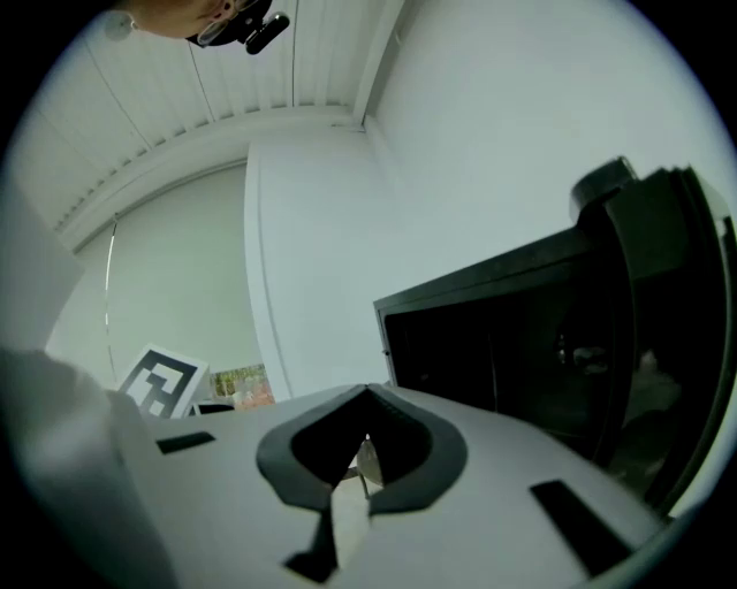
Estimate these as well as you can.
Input: the depth at the spot at pixel (286, 390)?
Output: 82.1 centimetres
Input: Checking: how far is the spot at pixel (248, 344) from my camera right now?
Output: 94.6 centimetres
Input: Of the spot at pixel (280, 144) and the spot at pixel (453, 197), which sits deeper in the scene?
Output: The spot at pixel (280, 144)
Input: camera to the spot at pixel (389, 215) distance pls
Output: 114.5 centimetres
Input: Determine whether the spot at pixel (283, 177) is positioned at a distance of less than 160 centimetres from the camera.
Output: Yes
